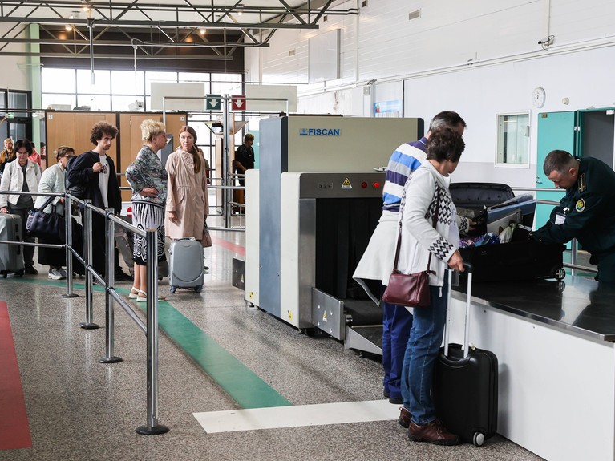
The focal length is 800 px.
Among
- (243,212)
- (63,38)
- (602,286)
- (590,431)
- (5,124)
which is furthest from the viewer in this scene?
(63,38)

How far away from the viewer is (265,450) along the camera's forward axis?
12.3ft

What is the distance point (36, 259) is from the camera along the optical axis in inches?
413

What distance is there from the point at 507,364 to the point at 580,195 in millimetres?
1261

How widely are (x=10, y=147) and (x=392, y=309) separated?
447 inches

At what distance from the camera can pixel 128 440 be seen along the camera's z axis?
387 cm

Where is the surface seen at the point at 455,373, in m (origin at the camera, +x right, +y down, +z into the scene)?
(0.69, 0.67, 3.74)

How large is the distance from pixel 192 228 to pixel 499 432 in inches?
171

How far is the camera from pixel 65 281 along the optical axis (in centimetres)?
884

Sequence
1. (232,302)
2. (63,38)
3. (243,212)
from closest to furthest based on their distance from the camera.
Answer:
(232,302)
(243,212)
(63,38)

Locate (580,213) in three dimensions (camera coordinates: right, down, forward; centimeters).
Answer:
(154, -10, 452)

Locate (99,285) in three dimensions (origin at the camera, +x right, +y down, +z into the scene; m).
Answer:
(-2.24, 0.60, 8.60)

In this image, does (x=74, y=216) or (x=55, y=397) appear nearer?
(x=55, y=397)

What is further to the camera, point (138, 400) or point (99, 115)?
point (99, 115)

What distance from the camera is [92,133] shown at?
7752 millimetres

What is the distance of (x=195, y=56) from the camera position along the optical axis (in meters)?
27.3

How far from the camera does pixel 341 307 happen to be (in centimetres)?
546

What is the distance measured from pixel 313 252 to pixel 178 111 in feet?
32.5

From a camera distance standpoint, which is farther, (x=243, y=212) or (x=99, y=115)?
(x=243, y=212)

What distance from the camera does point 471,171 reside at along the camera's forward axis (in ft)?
48.7

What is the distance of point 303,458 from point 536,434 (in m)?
1.07

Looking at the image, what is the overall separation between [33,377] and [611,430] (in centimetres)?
343

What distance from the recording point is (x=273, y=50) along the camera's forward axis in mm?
25919
